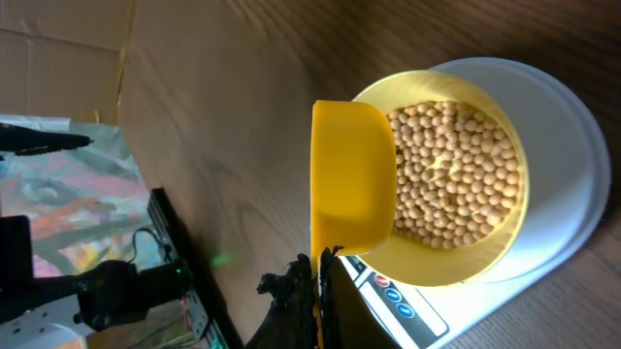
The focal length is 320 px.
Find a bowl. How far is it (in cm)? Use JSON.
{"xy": [417, 265], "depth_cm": 19.1}
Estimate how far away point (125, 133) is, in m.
0.800
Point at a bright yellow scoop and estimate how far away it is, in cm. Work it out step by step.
Pixel: (352, 143)
Endpoints: (353, 102), (353, 254)
Size in the image = 254 - 102 = 152 px
Physical size ≈ 5.7 cm
Distance from the camera = focal length * physical size / size in the image = 320 * 5.7 / 152 = 12.0 cm
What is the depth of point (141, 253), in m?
0.676
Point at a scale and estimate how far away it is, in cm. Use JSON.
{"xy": [423, 314], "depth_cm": 23.7}
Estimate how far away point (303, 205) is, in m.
0.352
